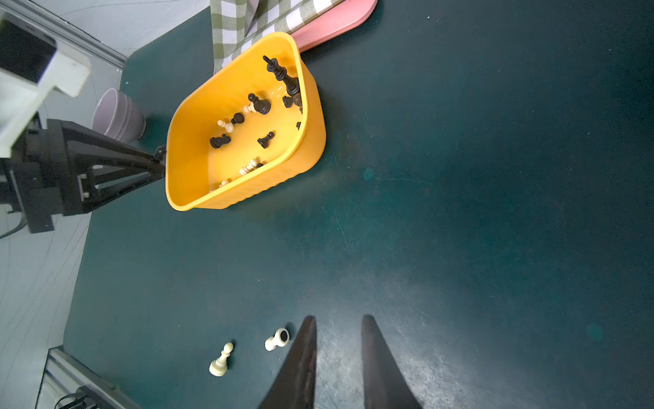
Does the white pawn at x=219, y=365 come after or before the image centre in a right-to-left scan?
after
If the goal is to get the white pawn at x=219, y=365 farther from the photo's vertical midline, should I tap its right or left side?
right
